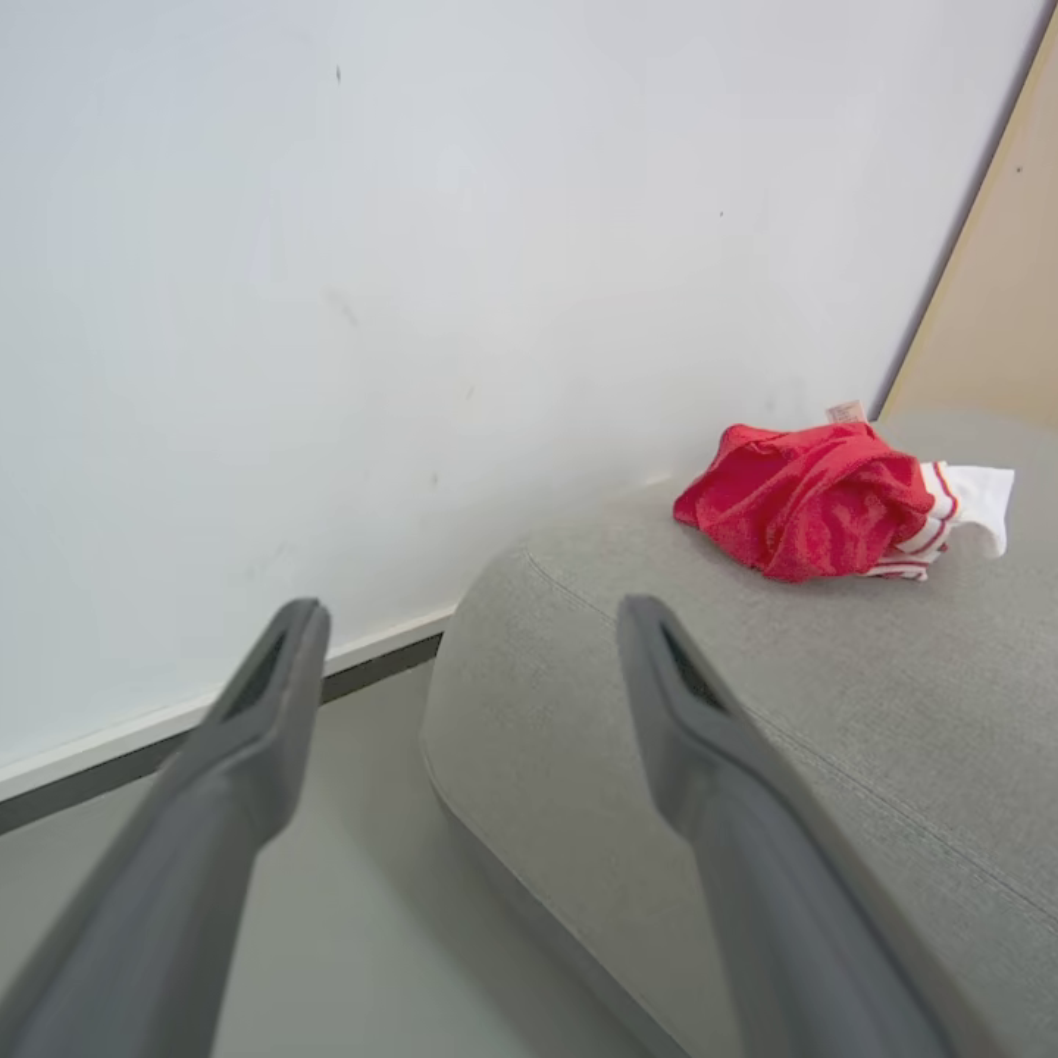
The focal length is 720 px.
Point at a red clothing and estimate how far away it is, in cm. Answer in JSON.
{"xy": [807, 497], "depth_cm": 43.5}
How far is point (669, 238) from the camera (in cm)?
82.3
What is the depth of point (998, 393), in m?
1.344
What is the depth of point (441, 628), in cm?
88.3
